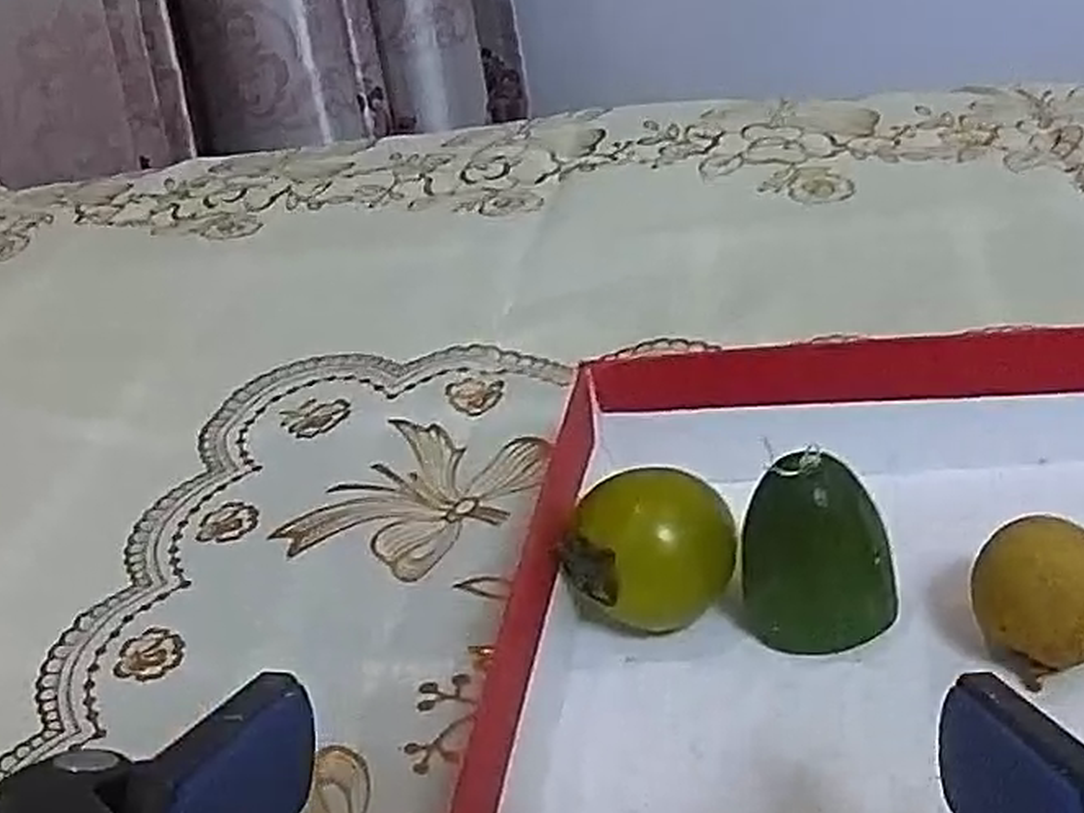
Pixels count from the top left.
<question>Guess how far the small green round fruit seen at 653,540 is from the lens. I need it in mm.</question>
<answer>241 millimetres</answer>
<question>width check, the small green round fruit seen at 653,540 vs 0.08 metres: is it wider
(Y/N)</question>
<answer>N</answer>
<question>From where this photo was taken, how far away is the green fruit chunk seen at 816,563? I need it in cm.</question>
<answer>23 centimetres</answer>
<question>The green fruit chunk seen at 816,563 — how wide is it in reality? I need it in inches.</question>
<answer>1 inch</answer>
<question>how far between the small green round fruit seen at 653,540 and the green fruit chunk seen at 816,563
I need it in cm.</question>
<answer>3 centimetres</answer>
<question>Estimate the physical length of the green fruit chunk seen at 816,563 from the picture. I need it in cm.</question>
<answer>4 centimetres</answer>
